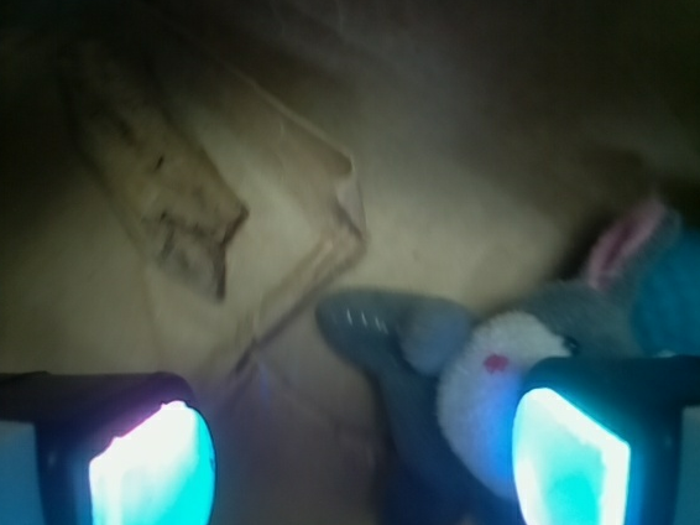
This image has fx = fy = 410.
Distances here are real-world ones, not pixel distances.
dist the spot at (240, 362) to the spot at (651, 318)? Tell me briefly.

~9.1cm

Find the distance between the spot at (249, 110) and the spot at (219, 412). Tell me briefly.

About 7.4cm.

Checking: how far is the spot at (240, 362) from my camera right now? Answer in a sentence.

The camera is 9.8cm from the spot at (240, 362).

